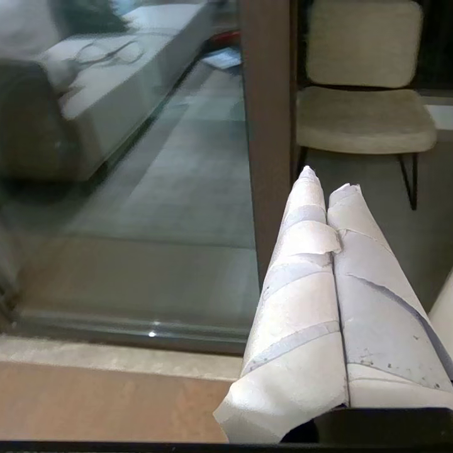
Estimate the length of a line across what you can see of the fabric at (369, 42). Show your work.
True size ≈ 52.5 cm
Opposite edges: (308, 41), (418, 44)
Size in the image = sqrt((418 - 308)^2 + (44 - 41)^2) = 110 px
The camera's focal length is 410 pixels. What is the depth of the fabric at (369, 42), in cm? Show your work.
Distance from the camera = focal length * true size / size in the image = 410 * 52.5 / 110 = 195.7 cm
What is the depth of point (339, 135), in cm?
173.5
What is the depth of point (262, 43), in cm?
66.6
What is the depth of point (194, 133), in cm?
81.8
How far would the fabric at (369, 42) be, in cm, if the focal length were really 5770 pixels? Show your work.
Distance from the camera = focal length * true size / size in the image = 5770 * 52.5 / 110 = 2753.9 cm
